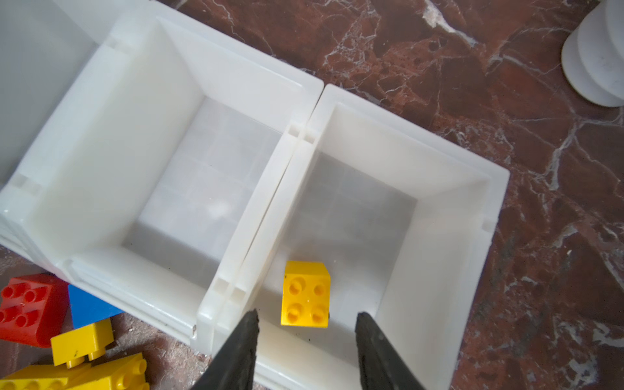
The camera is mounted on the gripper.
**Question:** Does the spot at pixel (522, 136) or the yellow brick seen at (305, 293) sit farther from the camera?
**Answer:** The spot at pixel (522, 136)

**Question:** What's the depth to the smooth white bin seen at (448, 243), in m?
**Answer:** 0.140 m

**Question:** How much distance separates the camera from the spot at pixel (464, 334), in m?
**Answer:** 0.191 m

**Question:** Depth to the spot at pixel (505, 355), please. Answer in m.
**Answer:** 0.189 m

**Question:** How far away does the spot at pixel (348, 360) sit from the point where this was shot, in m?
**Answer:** 0.181 m

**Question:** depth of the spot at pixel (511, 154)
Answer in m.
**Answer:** 0.218 m

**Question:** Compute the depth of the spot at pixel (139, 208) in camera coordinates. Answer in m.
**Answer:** 0.190 m

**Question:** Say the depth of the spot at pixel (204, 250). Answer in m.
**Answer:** 0.189 m

